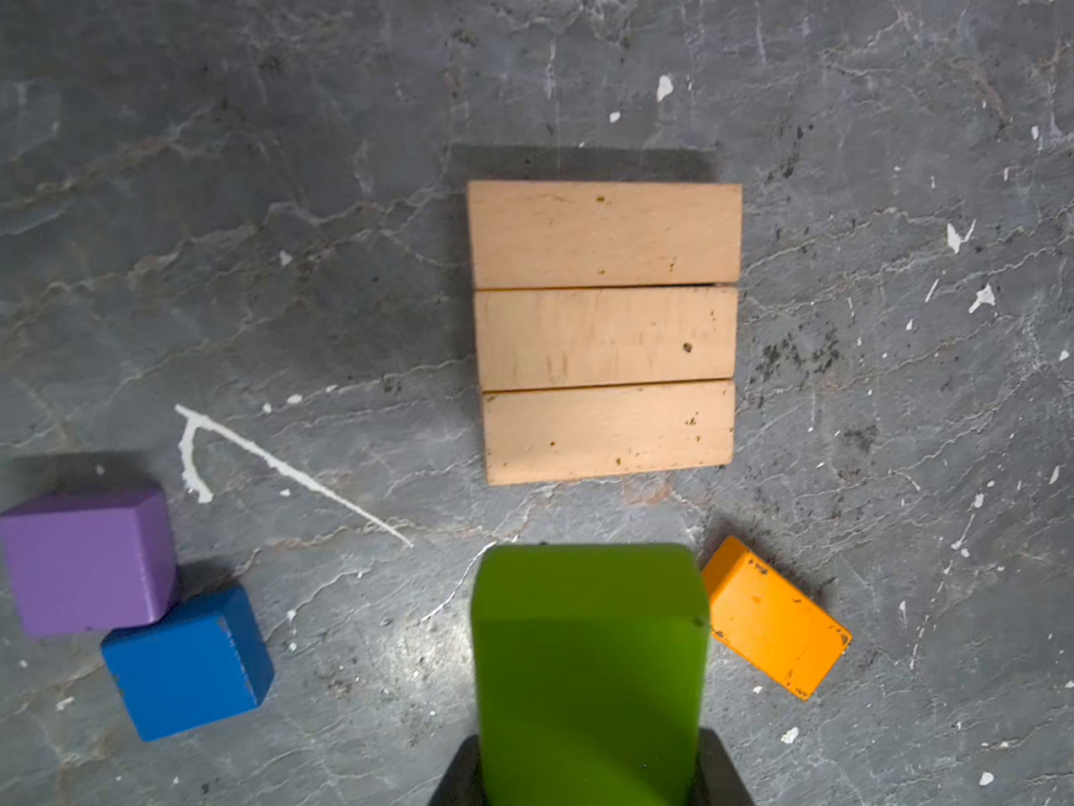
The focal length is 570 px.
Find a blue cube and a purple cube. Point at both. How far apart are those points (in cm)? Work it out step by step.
Blue cube: at (185, 662), depth ≈ 15.0 cm
Purple cube: at (83, 565), depth ≈ 13.9 cm
Gap in the image plane ≈ 3.1 cm
Depth gap = 15.0 - 13.9 = 1.1 cm
Total distance = sqrt(gap in the image plane^2 + depth gap^2) = sqrt(3.1^2 + 1.1^2) = 3.3 cm
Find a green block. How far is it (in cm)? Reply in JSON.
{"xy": [590, 670], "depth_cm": 7.2}
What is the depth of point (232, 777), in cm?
17.5
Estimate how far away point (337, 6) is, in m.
0.138
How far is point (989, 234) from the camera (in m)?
0.196
